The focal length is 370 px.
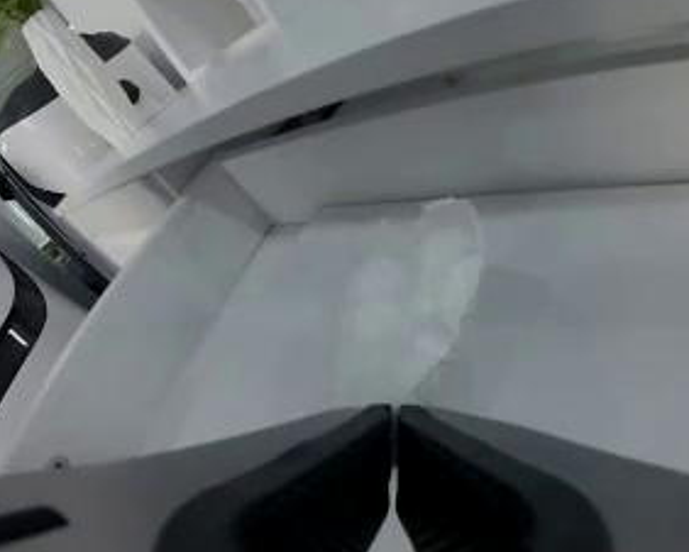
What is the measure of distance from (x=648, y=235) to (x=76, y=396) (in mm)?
349

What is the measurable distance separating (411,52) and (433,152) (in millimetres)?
94

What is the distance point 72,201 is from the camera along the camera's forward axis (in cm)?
45.5

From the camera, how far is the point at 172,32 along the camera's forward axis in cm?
61.2

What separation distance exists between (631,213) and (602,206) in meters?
0.015

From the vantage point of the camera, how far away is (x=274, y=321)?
253mm

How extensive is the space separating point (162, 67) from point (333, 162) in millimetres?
1236

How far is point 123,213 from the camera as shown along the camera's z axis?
37.3 cm

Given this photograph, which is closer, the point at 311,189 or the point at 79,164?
the point at 311,189

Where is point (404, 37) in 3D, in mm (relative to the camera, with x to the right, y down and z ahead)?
(17, -73, 98)

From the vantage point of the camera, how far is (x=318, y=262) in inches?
10.05

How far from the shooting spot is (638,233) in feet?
0.438

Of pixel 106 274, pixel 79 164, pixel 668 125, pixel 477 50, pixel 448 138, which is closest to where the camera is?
pixel 477 50

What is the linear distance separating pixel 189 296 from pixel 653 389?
0.299 m

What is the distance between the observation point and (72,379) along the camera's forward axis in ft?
0.747

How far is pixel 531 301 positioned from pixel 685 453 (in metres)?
0.085

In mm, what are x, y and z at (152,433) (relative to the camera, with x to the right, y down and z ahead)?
(-147, 121, 266)

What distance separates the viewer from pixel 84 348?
0.234 meters

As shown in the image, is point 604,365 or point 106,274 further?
point 106,274

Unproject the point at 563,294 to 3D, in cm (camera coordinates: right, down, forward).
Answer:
(9.3, 1.0, 14.2)

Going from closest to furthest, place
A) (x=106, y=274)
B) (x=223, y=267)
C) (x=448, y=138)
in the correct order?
(x=448, y=138) → (x=223, y=267) → (x=106, y=274)

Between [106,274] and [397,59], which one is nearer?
[397,59]

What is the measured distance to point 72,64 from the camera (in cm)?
38.0
